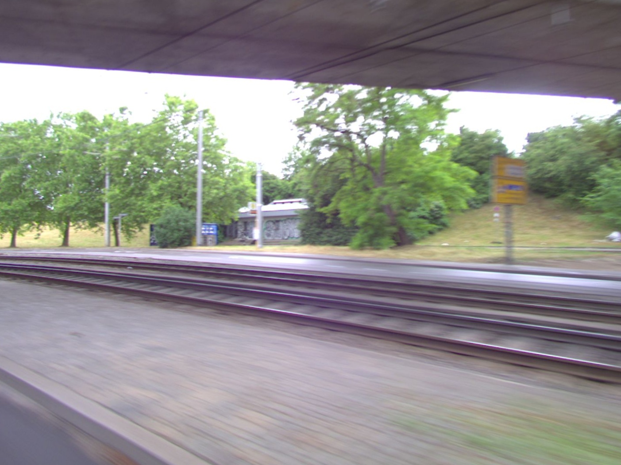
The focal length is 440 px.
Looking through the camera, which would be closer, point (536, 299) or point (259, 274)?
point (536, 299)

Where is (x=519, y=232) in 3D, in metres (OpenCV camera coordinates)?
(18.01, -0.05, 39.38)

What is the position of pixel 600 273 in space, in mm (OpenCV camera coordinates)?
(10154, 1387, 16219)

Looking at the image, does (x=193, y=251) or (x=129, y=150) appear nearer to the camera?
(x=193, y=251)

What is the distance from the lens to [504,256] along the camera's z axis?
23.5 metres

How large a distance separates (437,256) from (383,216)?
237 inches

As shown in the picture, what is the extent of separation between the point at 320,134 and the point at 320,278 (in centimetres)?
2160

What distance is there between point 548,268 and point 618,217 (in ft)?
62.4

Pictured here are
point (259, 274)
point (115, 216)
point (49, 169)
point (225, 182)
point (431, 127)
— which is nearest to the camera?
point (259, 274)

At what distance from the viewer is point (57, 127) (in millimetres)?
51559

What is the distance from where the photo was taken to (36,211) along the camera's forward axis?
157ft

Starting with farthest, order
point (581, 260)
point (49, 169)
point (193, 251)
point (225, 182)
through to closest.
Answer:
point (49, 169), point (225, 182), point (193, 251), point (581, 260)

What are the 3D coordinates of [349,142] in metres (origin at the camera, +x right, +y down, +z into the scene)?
(2.80, -6.37, 32.38)

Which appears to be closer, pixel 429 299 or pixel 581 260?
pixel 429 299

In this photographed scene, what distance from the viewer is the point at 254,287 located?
10939 millimetres

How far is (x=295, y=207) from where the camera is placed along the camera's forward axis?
164 feet

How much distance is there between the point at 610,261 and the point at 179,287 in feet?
63.9

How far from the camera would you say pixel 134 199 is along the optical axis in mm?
39045

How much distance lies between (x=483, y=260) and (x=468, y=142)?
94.7 ft

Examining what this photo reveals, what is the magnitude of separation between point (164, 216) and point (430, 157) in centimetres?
2157

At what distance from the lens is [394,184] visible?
31716mm

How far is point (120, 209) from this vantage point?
135 ft

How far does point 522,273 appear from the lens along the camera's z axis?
673 inches
